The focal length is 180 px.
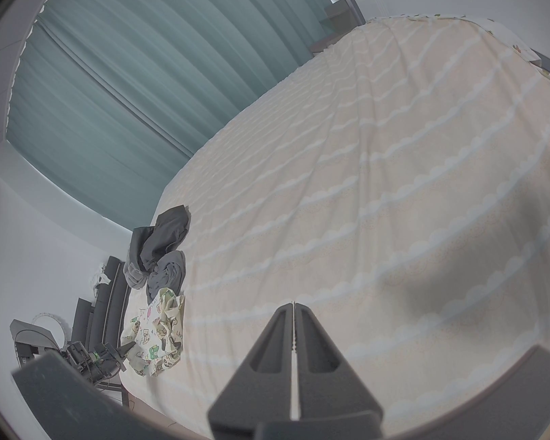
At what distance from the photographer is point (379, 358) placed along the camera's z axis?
135mm

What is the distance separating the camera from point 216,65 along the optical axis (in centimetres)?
101.5

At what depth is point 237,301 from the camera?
0.976 feet

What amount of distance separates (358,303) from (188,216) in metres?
0.66

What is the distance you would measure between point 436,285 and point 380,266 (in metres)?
0.07

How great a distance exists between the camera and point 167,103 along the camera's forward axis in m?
1.16

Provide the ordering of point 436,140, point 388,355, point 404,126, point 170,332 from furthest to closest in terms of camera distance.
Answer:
1. point 170,332
2. point 404,126
3. point 436,140
4. point 388,355

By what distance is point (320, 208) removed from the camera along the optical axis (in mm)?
279

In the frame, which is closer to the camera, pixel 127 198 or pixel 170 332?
pixel 170 332

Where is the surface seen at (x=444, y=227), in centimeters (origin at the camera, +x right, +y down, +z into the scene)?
(19.7, 1.0, 15.1)

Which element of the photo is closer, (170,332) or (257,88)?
(170,332)

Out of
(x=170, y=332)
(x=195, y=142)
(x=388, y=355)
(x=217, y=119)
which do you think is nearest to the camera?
(x=388, y=355)

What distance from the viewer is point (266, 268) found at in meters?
0.29

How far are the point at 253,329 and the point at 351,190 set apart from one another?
0.27 metres

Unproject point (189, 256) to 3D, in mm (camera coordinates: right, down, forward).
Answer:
(-258, 110, 497)

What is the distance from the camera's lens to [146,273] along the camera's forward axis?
0.58m

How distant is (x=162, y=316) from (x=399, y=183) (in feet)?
1.82

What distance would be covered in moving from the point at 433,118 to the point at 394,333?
0.33 m

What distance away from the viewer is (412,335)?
0.418 ft

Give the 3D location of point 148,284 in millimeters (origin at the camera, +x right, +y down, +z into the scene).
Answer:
(-456, 231, 537)

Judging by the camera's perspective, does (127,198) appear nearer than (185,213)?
No

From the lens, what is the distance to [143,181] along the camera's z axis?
170.0 cm

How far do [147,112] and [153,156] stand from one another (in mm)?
458
